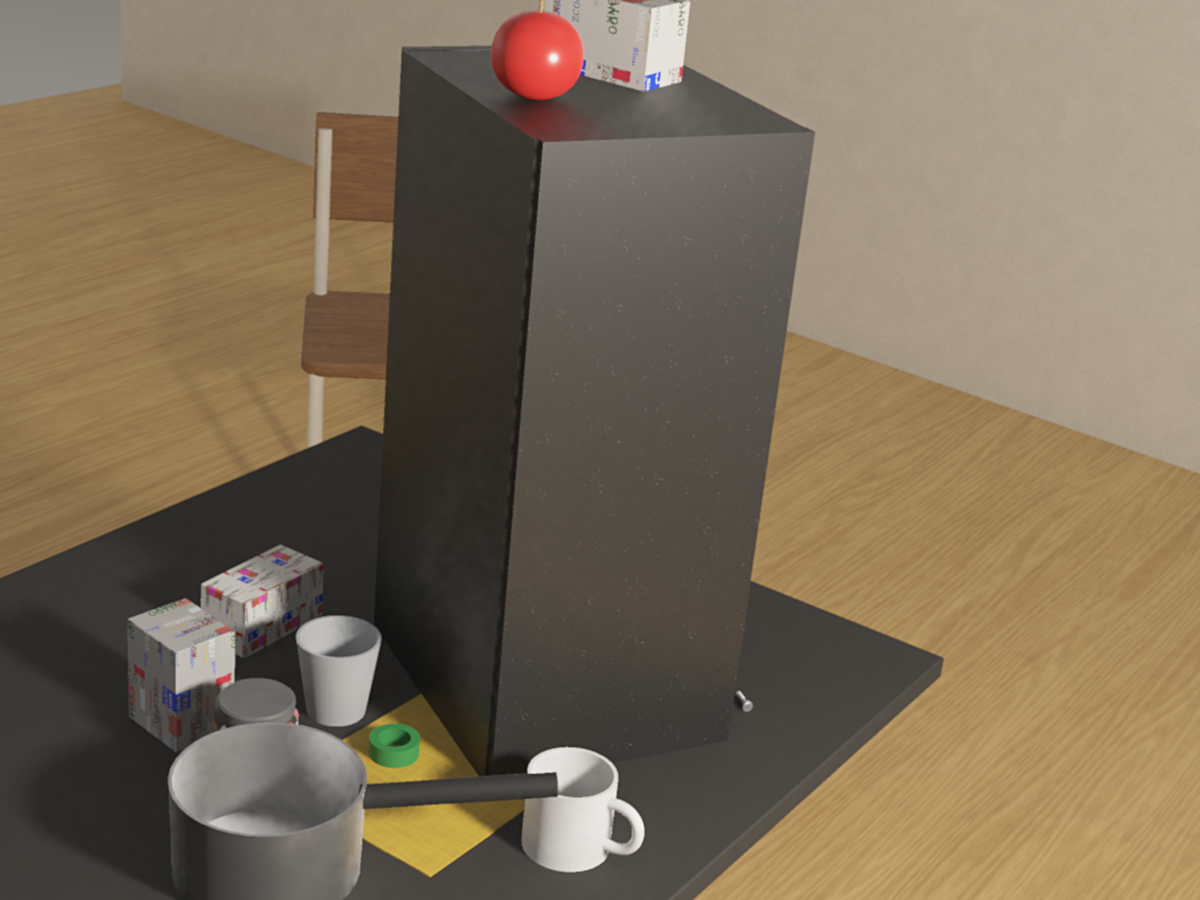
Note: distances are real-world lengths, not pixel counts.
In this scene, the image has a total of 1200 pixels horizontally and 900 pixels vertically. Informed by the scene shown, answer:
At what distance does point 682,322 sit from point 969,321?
3.449 metres

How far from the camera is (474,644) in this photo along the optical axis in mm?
1769

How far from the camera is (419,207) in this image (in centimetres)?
177.6

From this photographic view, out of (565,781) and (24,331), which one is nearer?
(565,781)

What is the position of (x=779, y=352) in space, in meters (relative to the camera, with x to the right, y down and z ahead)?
(0.166, -0.090, 1.715)

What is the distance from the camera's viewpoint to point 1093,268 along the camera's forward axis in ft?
15.441

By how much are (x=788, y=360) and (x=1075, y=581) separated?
1297 millimetres

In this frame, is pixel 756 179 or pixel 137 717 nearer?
pixel 756 179

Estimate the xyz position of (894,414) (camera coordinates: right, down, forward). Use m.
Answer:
(0.772, -0.093, 4.848)

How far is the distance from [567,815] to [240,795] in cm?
30.5

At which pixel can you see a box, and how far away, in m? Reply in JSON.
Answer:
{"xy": [629, 39], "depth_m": 1.701}

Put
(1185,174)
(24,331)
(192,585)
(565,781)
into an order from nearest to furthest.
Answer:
1. (565,781)
2. (192,585)
3. (1185,174)
4. (24,331)

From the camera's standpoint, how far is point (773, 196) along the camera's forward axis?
1640mm

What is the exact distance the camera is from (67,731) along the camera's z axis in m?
1.805

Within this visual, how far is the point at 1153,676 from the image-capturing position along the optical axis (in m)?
3.726

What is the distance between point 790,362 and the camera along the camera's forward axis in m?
5.119

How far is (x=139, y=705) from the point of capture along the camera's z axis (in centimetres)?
181.6

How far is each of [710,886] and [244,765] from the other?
4.741 feet
